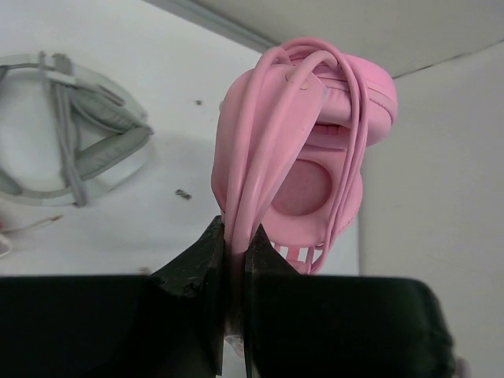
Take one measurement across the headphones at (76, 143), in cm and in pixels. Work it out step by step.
Real size ≈ 16.2 cm
Endpoints: (76, 64), (76, 204)
Size in pixels = 204 - 64 = 140 px
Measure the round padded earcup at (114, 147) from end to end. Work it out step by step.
Real size ≈ 9.8 cm
Endpoints: (77, 169), (148, 129)
Size in pixels = √((148 - 77)² + (169 - 129)²) = 81 px
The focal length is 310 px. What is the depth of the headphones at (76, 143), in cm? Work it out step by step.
Depth = focal length · real size / size in pixels = 310 · 16.2 / 140 = 35.9 cm
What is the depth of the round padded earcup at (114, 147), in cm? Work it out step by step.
Depth = focal length · real size / size in pixels = 310 · 9.8 / 81 = 37.5 cm
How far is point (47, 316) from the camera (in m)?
0.031
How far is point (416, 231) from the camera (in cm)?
77.3
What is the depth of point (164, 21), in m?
0.521
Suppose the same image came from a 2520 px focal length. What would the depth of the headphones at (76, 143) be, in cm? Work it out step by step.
Depth = focal length · real size / size in pixels = 2520 · 16.2 / 140 = 291.6 cm
